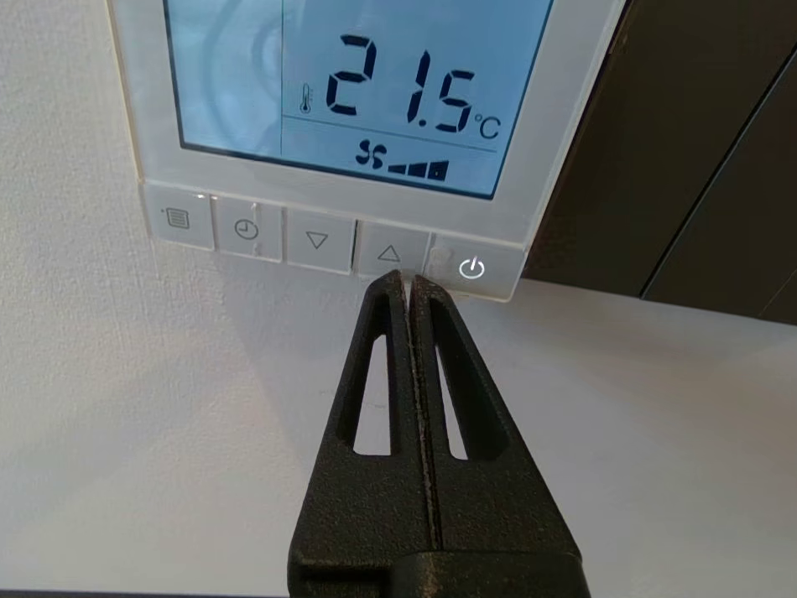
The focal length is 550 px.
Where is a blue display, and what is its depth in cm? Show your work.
Pixel: (367, 89)
Edges: (176, 99), (522, 99)
Apparent span = 522 − 176 = 346 px
Real span ≈ 6.4 cm
Depth = focal length × real span ÷ apparent span = 550 × 6.4 ÷ 346 = 10.2 cm
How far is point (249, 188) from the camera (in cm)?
11.3
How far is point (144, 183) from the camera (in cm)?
11.7
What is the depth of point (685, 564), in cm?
22.0
